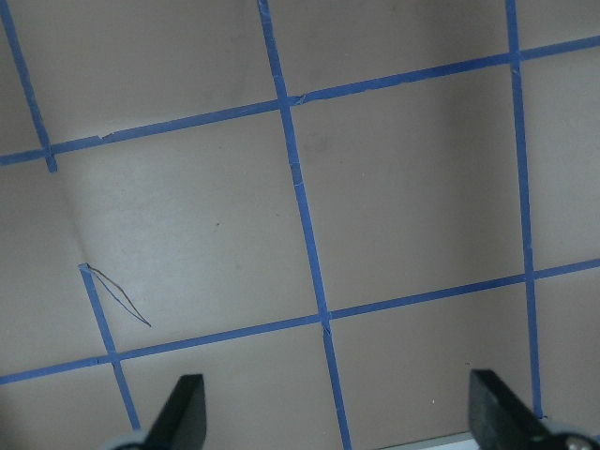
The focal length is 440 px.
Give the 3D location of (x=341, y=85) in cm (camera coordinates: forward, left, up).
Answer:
(44.0, -4.0, 14.0)

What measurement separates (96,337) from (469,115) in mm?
474

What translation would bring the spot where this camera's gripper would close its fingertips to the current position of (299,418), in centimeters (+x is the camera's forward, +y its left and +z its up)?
(36.8, 1.5, -17.7)

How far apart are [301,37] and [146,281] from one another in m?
0.304

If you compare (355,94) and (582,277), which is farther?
(582,277)

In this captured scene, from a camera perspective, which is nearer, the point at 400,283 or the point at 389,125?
the point at 389,125

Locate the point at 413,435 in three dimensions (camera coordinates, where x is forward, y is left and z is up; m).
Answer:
(0.540, -0.139, -0.261)

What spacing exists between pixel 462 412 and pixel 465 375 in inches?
1.99

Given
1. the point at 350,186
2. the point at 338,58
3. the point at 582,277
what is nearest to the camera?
the point at 338,58

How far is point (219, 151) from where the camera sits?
450mm

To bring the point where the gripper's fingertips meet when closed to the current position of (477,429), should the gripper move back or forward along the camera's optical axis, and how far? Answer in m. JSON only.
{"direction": "back", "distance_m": 0.022}

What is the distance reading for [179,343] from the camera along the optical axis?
499 mm

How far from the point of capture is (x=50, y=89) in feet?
1.410

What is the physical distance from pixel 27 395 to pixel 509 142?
61.3cm

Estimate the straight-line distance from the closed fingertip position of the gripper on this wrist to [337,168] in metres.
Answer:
0.322

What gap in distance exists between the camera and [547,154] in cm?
46.3

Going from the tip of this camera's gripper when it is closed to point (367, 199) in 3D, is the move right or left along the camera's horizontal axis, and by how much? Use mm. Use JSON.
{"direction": "right", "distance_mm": 58}

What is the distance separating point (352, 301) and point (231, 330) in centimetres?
14.3

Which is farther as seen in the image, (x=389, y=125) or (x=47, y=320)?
(x=47, y=320)

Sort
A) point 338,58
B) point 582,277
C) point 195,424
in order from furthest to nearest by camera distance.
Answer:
point 582,277, point 338,58, point 195,424

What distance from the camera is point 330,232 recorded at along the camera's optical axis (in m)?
0.475

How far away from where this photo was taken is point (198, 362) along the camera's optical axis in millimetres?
505

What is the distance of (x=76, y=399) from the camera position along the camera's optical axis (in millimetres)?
511

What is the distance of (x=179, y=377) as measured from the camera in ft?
1.669

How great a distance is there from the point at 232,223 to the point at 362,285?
16.1 cm

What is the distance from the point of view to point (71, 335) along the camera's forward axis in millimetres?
491

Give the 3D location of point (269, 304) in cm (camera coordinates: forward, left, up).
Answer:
(49.2, 3.7, -8.9)
